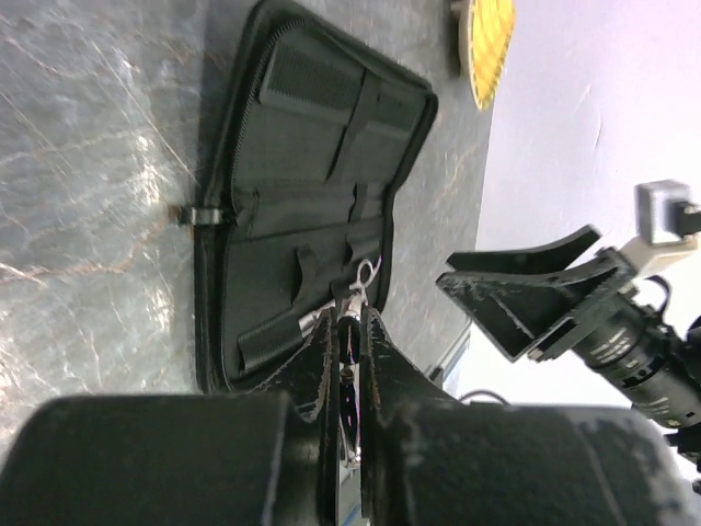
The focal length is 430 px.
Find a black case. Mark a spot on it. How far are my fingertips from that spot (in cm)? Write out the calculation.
Where the fingertips would meet: pixel (352, 318), depth ~ 14.9 cm
Black case: pixel (326, 125), depth ~ 25.5 cm
Ahead = object depth - fingertip depth = 25.5 - 14.9 = 10.6 cm
Right of the fingertips ~ -1.6 cm
Down from the fingertips ~ -10.1 cm
Total distance = sqrt(ahead**2 + right**2 + down**2) = sqrt(10.6**2 + (-1.6)**2 + (-10.1)**2) = 14.7 cm
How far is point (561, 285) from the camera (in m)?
0.285
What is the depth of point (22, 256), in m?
0.151
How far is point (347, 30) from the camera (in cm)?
30.1
